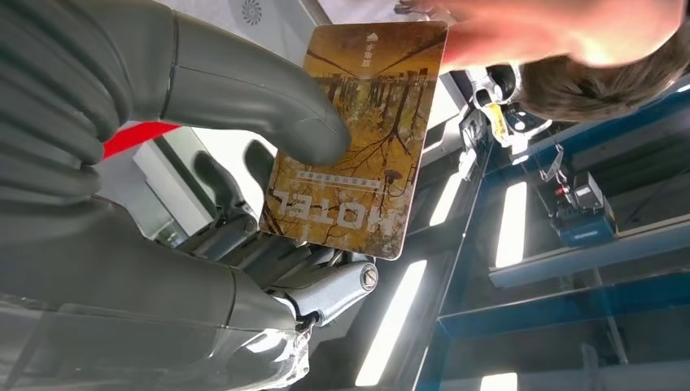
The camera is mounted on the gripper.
i need the depth for pixel (670, 230)
1.66 meters
i need the depth for pixel (508, 122)
1.79 meters
i need the depth for pixel (508, 70)
1.59 meters
i need the depth for pixel (584, 197)
1.76 meters
need distance pixel (584, 197) to pixel (508, 122)
0.54 meters
